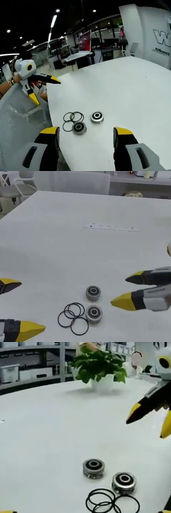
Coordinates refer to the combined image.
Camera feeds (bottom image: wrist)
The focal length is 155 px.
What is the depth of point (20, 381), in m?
2.038
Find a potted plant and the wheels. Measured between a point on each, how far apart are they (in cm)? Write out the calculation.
Potted plant: at (97, 365), depth ≈ 83.9 cm
Wheels: at (94, 468), depth ≈ 28.0 cm
Gap across the image ≈ 50.7 cm
Depth gap = 83.9 − 28.0 = 55.9 cm
Straight-line distance = √(gap across the image² + depth gap²) = √(50.7² + 55.9²) = 75.5 cm
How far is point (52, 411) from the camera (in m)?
0.612
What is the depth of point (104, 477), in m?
0.288
